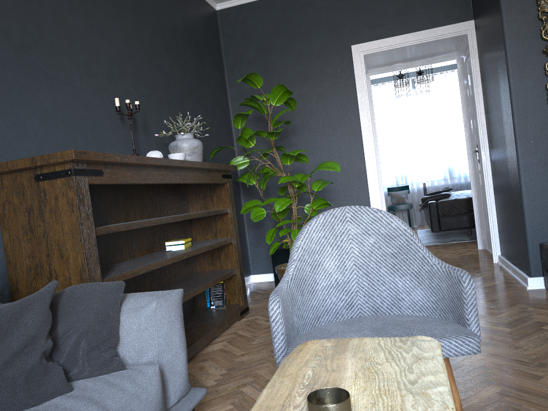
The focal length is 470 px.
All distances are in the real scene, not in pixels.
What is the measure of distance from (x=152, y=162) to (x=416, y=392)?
2.00m

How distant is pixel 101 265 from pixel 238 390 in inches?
41.3

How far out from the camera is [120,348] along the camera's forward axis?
1.56 meters

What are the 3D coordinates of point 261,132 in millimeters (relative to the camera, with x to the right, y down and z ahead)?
(-96, -640, 3765)

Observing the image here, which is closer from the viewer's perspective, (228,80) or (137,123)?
(137,123)

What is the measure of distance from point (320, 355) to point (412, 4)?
4437mm

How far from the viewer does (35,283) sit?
203cm

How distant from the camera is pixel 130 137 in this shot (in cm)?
316

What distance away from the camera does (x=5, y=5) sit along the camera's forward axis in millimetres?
2253

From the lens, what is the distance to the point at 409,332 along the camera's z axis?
4.79 ft

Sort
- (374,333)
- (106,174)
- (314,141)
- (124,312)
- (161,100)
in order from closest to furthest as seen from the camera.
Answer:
1. (374,333)
2. (124,312)
3. (106,174)
4. (161,100)
5. (314,141)

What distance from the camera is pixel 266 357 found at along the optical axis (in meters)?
2.64

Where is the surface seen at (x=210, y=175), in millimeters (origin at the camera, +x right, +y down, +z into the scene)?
(-445, -259, 3302)

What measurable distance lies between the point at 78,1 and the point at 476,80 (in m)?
3.45

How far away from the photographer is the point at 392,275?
5.62 feet

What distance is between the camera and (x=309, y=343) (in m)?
1.05

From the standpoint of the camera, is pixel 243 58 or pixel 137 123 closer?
pixel 137 123

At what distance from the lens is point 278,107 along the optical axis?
497cm

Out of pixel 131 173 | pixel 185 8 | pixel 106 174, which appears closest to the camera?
pixel 106 174

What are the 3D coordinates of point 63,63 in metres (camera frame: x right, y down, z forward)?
(-1.15, -0.82, 2.60)

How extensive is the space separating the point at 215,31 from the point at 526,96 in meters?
3.09

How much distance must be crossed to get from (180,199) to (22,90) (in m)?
1.54

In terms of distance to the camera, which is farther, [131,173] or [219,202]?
[219,202]
